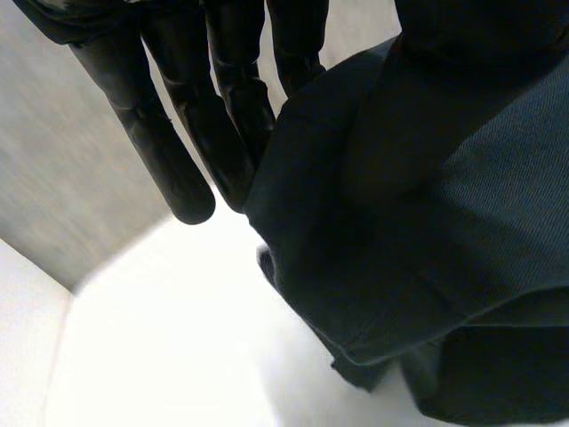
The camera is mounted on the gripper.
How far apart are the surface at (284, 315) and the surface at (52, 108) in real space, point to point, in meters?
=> Somewhere around 0.580 meters.
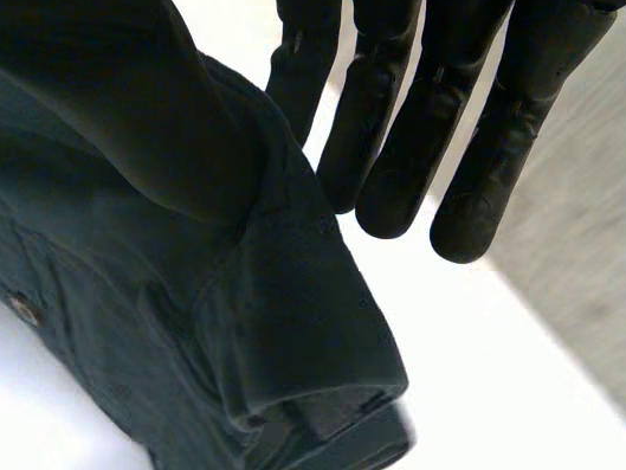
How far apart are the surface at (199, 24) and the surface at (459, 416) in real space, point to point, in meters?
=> Somewhere around 0.739 meters.
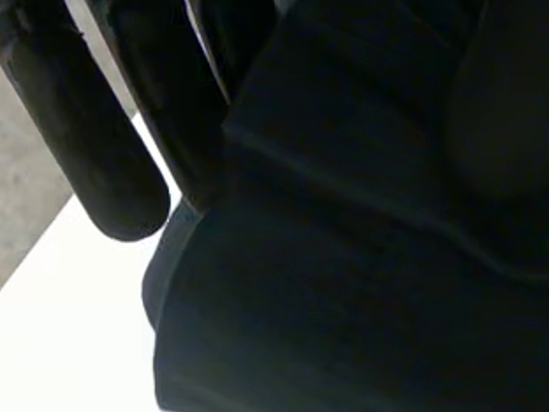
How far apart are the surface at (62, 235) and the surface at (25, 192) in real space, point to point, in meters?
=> Somewhere around 0.066 meters.
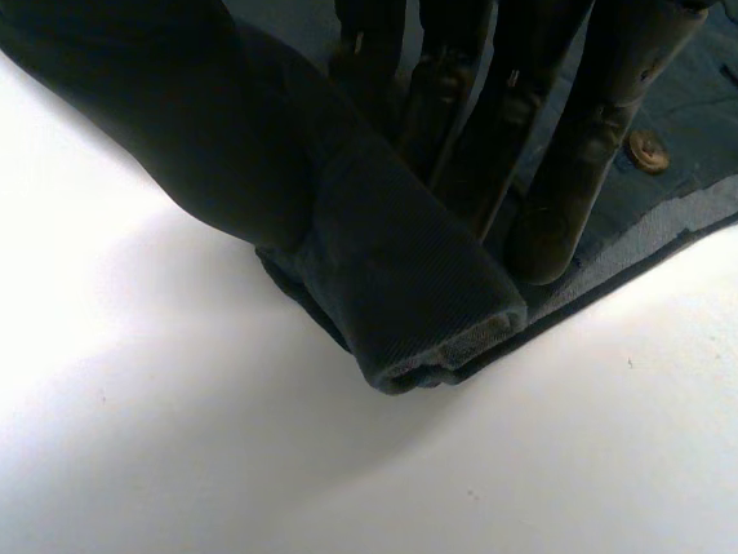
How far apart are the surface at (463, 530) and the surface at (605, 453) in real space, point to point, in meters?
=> Somewhere around 0.047 meters.
